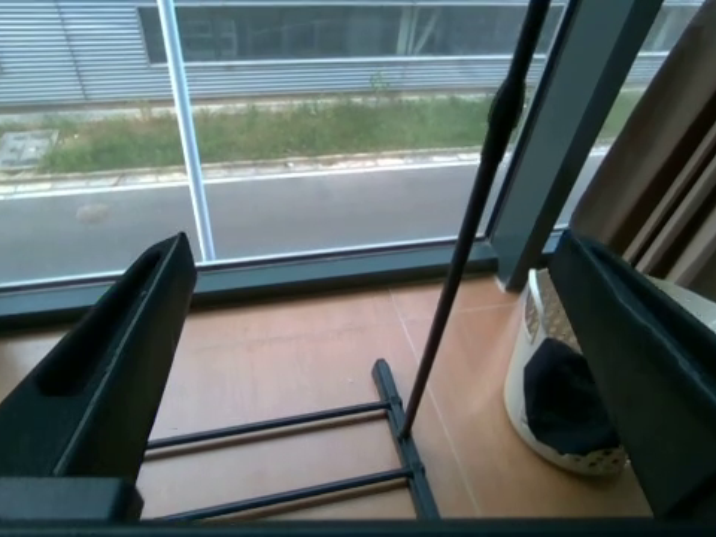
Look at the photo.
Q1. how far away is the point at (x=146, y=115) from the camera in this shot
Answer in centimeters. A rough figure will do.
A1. 104

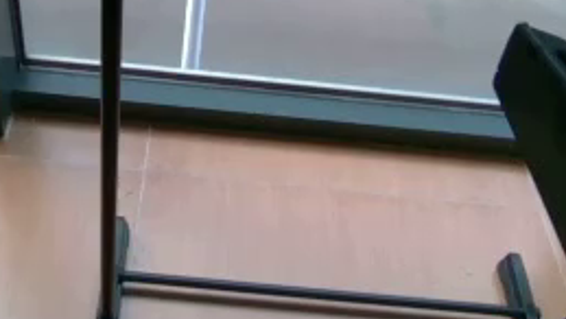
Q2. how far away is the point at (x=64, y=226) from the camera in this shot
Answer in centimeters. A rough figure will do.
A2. 108

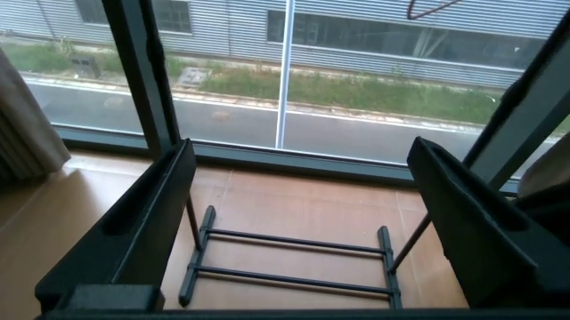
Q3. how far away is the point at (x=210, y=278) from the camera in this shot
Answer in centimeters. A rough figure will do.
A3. 98

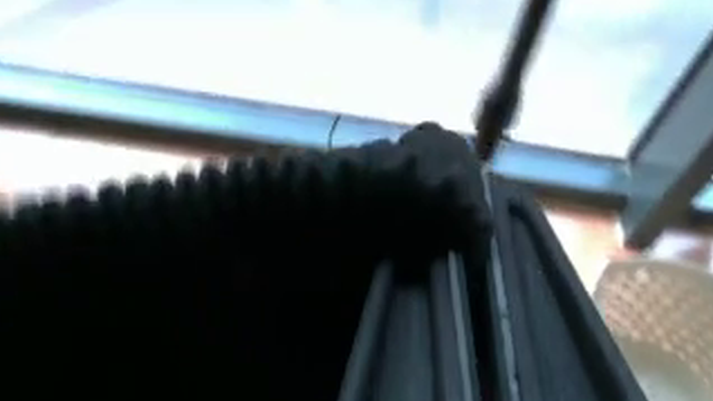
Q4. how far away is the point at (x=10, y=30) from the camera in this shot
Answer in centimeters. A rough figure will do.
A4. 146

